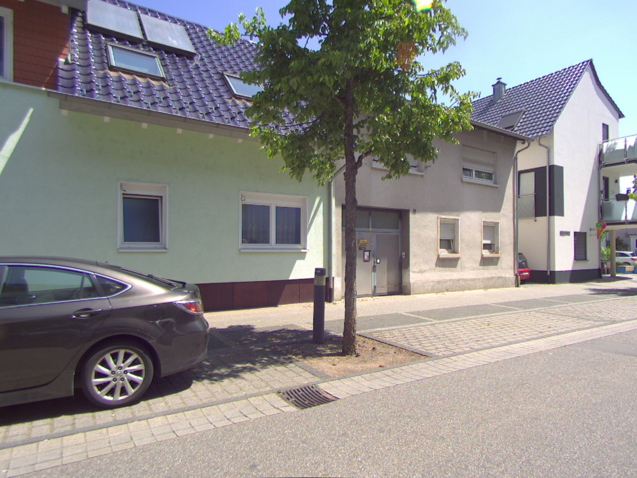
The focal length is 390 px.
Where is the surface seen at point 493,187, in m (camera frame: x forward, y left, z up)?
(16.09, -7.09, 2.02)

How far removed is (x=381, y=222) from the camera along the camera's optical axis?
13057 mm

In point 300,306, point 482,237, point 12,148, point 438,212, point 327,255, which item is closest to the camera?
point 12,148

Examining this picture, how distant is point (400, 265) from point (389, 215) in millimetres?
1679

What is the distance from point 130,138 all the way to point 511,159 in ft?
49.1

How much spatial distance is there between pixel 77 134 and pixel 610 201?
78.0ft

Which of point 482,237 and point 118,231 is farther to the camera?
point 482,237

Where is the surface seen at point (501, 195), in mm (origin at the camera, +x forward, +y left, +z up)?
(16380, -7541, 1730)

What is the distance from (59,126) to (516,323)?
10005mm

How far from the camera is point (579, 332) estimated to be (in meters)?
7.52

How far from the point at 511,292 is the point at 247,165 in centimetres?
979

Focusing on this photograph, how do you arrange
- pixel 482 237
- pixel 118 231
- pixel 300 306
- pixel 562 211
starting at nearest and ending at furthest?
pixel 118 231
pixel 300 306
pixel 482 237
pixel 562 211

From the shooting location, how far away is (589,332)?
7.56m

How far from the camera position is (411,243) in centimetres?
1334

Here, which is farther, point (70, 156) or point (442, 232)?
point (442, 232)

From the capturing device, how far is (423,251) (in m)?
13.7

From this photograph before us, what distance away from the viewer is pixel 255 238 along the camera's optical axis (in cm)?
1038

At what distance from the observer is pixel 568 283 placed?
17.3 m

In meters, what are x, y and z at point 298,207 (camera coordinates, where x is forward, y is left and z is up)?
(10.84, 0.56, 0.83)

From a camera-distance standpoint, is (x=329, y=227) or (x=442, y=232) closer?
(x=329, y=227)

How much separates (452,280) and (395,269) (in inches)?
99.5

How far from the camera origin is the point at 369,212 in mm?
12737

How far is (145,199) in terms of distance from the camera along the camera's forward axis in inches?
345
